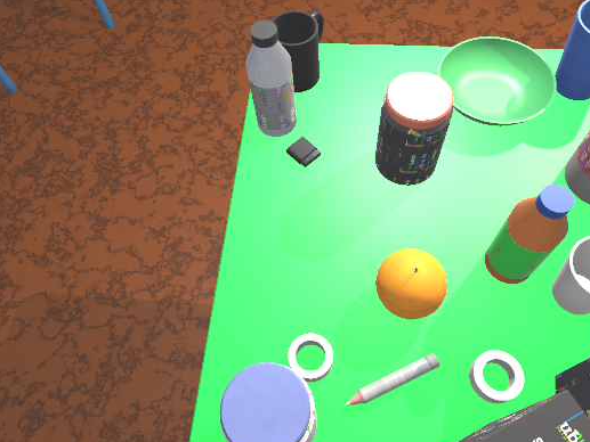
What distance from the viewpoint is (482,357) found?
524mm

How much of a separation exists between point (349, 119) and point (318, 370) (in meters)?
0.347

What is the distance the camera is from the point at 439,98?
21.55 inches

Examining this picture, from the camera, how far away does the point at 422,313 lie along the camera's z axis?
526 mm

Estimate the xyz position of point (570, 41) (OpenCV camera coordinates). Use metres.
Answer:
(0.351, -0.229, 0.641)

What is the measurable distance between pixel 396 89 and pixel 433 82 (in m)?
0.042

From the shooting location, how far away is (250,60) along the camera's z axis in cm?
59.7

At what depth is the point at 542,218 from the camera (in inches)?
18.60

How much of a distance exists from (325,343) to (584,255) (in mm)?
295

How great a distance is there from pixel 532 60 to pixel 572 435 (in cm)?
53.7

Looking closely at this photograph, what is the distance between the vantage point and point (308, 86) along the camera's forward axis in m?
0.726

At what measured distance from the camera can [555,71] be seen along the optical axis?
2.367ft

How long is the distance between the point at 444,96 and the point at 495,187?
0.159 meters

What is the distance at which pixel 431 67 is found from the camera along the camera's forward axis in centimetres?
73.8

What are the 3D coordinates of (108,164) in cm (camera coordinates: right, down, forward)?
(-53.2, -16.2, 147.7)

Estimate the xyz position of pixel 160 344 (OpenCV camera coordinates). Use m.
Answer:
(-0.318, 0.293, 1.221)

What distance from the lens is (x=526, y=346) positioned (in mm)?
545

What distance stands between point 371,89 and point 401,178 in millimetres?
168
